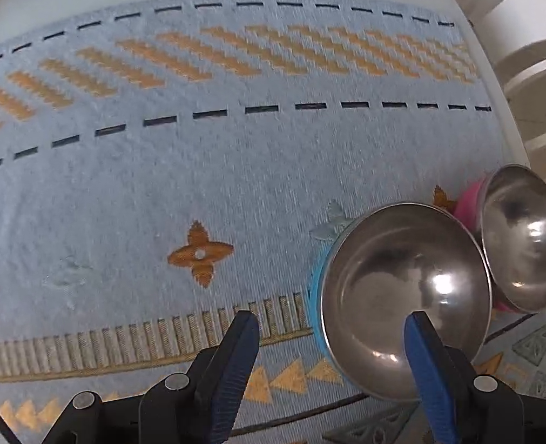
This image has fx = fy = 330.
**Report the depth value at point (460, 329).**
18.3 cm

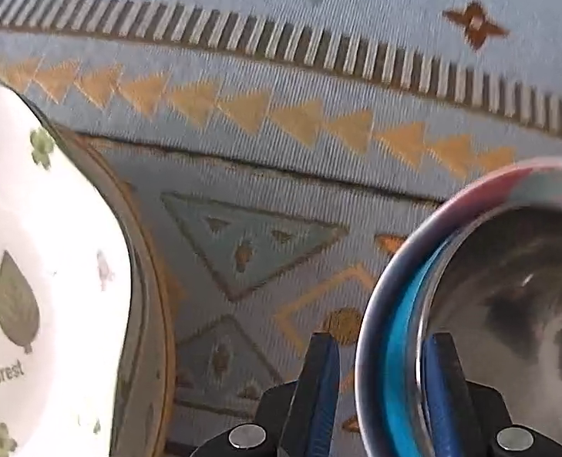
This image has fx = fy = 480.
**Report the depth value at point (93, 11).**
23.9 cm

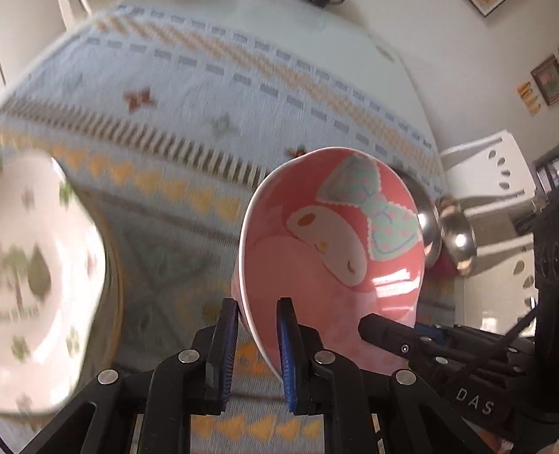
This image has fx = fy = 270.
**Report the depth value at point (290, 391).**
7.0 cm

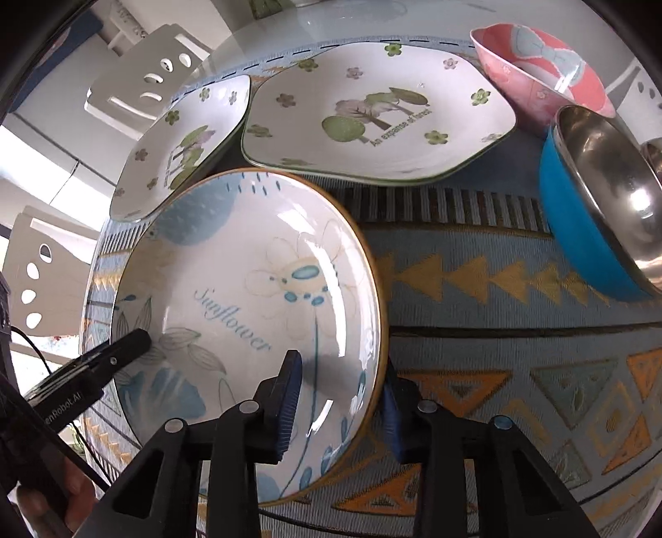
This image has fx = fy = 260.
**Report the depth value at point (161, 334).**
15.5 cm

